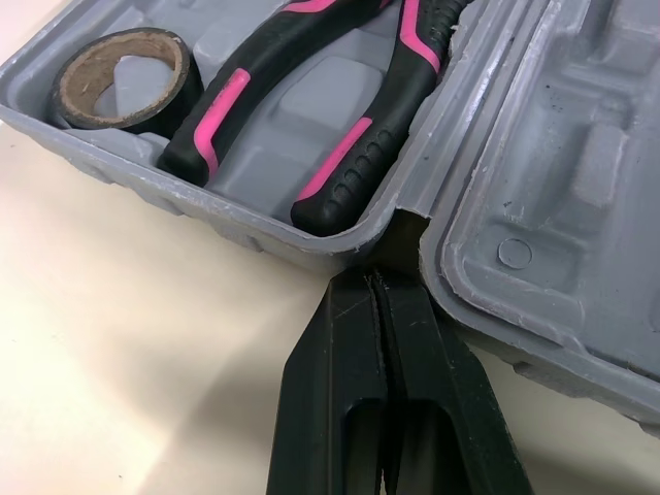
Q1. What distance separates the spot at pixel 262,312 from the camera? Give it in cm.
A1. 10.0 cm.

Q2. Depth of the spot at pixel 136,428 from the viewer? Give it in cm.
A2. 9.3 cm.

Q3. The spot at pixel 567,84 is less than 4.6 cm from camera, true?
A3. No.

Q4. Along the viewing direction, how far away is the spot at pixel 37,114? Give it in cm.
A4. 11.8 cm.

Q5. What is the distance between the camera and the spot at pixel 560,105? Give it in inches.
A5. 4.2 in.

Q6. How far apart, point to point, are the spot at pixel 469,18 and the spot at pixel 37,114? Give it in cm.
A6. 12.9 cm.

